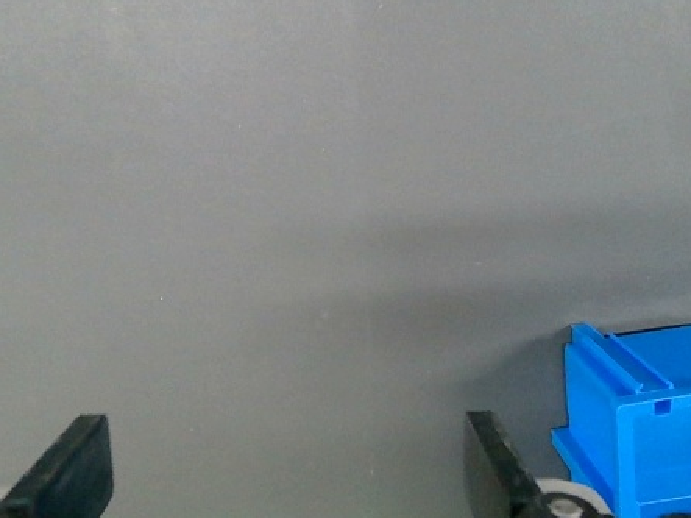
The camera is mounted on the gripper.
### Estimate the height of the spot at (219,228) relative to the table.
Relative to the table, the height of the spot at (219,228) is 0.0 cm.

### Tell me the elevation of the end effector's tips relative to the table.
The tool tip's height over the table is 41.5 cm.

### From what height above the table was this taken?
The lens's height over the table is 56.0 cm.

